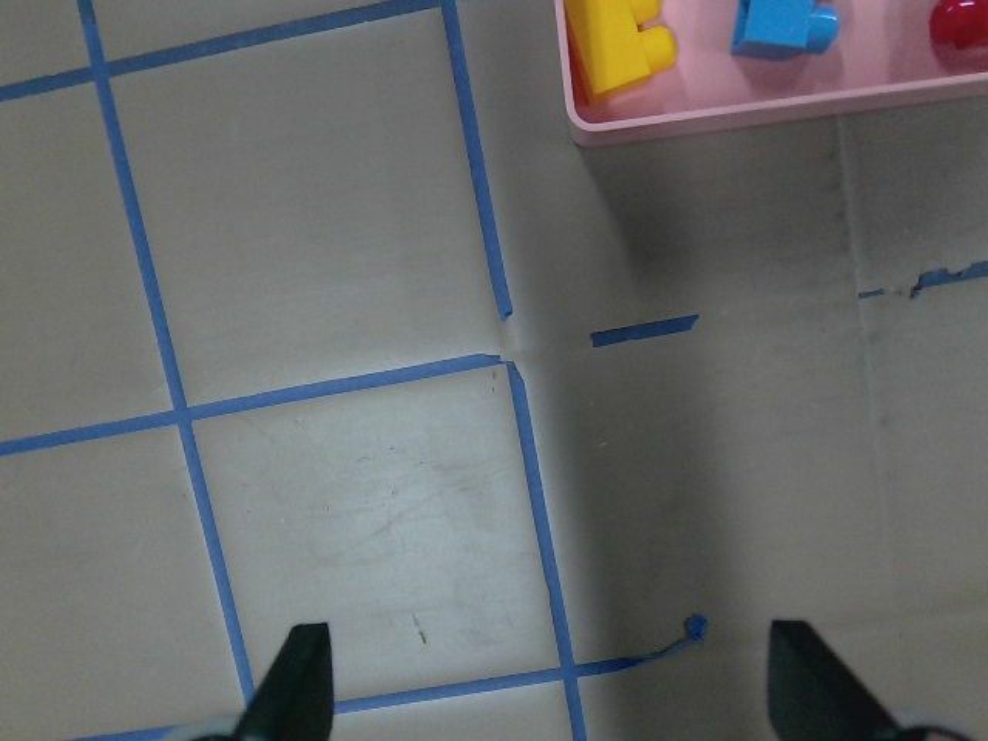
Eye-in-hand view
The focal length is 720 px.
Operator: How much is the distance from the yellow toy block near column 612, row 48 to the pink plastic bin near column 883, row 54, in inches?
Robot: 7.1
